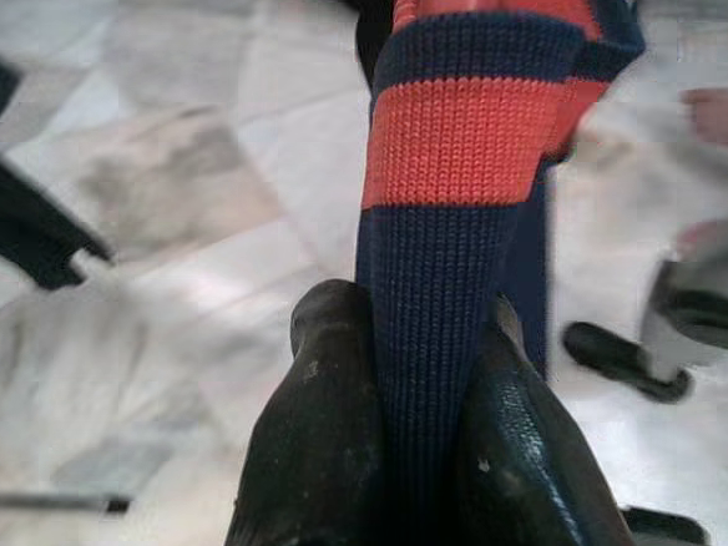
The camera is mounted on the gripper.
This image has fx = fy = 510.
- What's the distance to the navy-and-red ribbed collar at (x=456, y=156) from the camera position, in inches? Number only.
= 2.2
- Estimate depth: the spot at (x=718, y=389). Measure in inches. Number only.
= 28.9
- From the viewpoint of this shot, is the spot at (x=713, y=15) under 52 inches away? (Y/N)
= Y
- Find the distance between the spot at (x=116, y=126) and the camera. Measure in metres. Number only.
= 0.981
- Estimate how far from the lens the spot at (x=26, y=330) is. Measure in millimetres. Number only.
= 857
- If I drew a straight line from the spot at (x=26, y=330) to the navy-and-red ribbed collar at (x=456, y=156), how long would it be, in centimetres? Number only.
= 100.0
